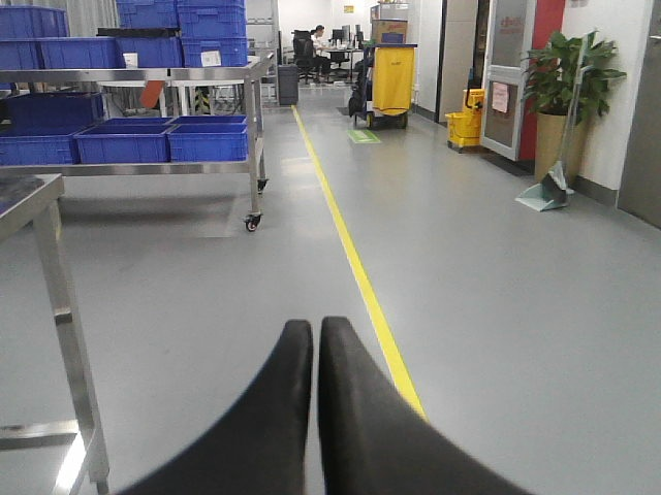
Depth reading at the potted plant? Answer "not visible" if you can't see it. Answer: 10.3 ft
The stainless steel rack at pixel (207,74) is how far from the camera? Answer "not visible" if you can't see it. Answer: 8.2 ft
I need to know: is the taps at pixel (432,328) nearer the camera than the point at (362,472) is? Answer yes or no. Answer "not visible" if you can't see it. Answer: not visible
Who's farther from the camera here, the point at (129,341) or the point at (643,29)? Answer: the point at (643,29)
